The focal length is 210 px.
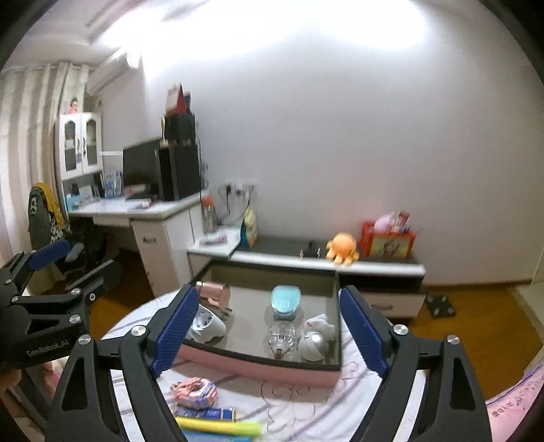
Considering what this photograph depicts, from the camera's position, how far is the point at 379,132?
1072 mm

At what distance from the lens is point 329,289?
0.411 meters

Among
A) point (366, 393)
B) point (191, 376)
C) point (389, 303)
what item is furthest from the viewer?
point (389, 303)

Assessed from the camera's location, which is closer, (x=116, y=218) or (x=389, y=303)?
(x=389, y=303)

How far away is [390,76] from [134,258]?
286.3 centimetres

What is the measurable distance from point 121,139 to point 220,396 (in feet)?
7.378

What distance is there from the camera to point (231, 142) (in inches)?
52.53

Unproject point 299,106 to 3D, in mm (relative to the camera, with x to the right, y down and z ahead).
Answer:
(203, -800, 1143)

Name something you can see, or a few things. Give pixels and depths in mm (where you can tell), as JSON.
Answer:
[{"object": "striped cloth", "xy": [357, 390], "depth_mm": 204}, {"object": "yellow stick", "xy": [217, 426]}, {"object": "colourful block toy", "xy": [193, 390], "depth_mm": 195}, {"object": "silver ball", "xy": [314, 343], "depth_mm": 253}, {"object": "copper cup", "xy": [214, 294], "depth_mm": 340}, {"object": "blue tube", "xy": [207, 412]}]

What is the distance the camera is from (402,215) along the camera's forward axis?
118.5cm

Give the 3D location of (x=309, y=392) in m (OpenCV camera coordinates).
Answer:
(0.056, 0.212, 0.216)

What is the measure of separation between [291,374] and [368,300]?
1003 millimetres

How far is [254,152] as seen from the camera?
1321mm

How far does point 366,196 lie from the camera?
4.069 ft

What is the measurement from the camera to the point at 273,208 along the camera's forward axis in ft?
4.694

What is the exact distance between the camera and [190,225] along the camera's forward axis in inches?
50.97

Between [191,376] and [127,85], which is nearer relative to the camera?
[191,376]

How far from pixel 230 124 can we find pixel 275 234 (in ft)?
2.787
